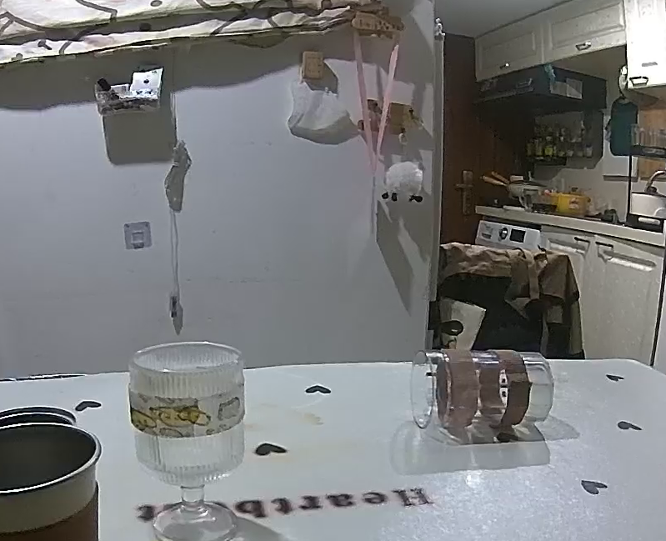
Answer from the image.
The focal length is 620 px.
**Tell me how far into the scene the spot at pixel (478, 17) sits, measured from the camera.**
3.19 m

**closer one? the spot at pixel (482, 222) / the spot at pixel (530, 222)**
the spot at pixel (530, 222)

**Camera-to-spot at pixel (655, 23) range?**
2.02 m

